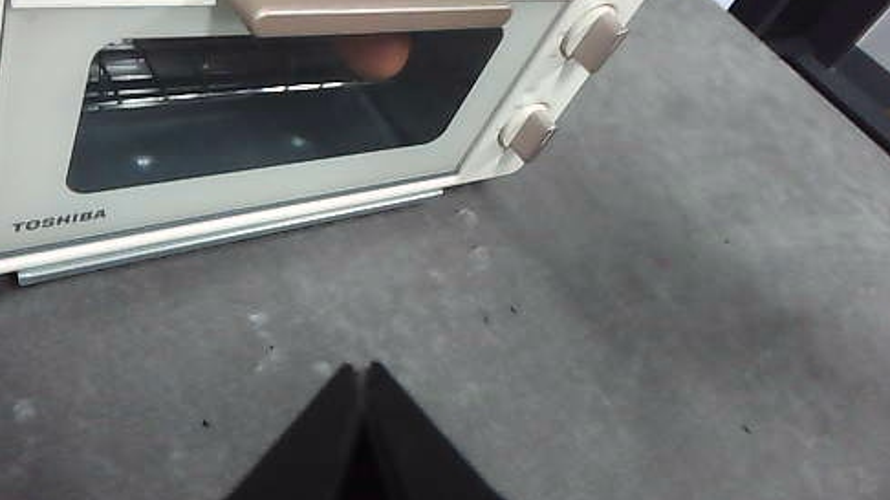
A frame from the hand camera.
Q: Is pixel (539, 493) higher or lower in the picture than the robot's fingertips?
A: Lower.
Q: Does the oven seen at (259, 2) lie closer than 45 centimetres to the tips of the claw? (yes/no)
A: Yes.
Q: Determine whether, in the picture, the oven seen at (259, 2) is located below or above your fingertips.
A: Above.
